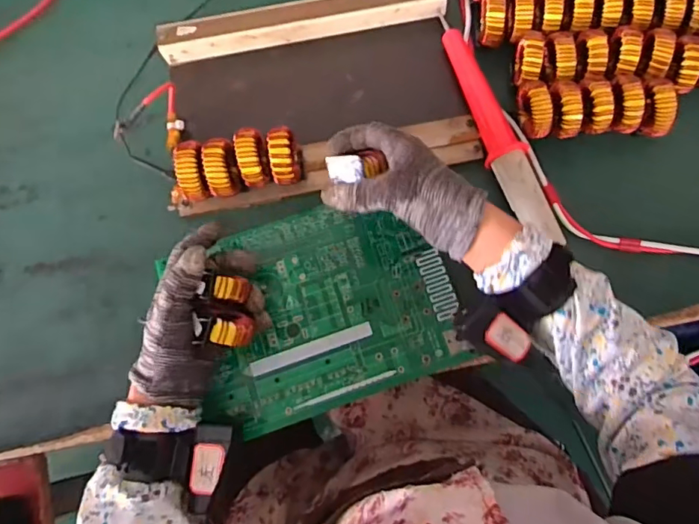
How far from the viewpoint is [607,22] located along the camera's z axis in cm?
47.2

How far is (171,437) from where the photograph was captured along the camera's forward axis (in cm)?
41.2

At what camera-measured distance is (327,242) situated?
19.23 inches

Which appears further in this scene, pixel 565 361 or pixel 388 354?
pixel 388 354

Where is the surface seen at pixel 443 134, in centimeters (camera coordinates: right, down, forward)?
(9.3, -12.4, 48.9)

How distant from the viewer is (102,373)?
484 mm

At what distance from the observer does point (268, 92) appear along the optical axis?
53.7cm

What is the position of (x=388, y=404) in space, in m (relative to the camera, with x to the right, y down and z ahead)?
(0.045, 0.156, 0.567)

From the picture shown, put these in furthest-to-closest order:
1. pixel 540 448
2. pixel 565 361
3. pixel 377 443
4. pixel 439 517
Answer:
pixel 377 443 > pixel 540 448 > pixel 565 361 > pixel 439 517

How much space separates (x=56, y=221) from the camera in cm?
51.4

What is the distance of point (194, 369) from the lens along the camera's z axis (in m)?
0.427

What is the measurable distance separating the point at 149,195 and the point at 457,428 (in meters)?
0.390

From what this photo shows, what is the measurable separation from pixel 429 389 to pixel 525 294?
232 millimetres

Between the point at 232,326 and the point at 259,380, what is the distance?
72 millimetres

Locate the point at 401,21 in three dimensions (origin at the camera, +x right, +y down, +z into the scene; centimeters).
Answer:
(5.6, -25.2, 52.3)

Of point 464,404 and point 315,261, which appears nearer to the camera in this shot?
point 315,261

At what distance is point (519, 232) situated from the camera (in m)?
0.360

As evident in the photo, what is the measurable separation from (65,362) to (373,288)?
28.3 centimetres

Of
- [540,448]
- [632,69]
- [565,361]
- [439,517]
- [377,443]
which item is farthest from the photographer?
[377,443]

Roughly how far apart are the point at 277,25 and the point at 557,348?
1.350 ft

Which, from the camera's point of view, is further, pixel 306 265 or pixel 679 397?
pixel 306 265

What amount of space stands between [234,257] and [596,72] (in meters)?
0.383

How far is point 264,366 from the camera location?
1.531 ft
